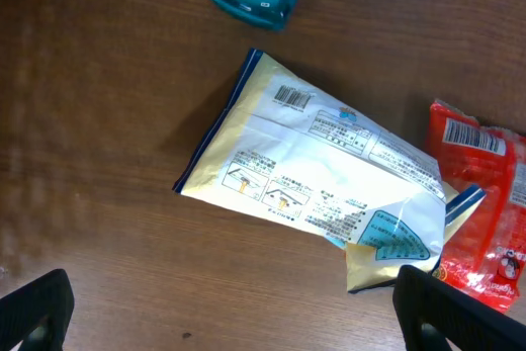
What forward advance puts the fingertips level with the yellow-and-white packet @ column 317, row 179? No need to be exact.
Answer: roughly 6 inches
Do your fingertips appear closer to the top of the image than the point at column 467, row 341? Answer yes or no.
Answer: yes
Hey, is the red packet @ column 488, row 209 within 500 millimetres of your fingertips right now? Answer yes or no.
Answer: yes
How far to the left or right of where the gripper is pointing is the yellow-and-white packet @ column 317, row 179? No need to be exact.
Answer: right 2 inches
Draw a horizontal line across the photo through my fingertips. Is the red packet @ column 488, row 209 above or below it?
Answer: above
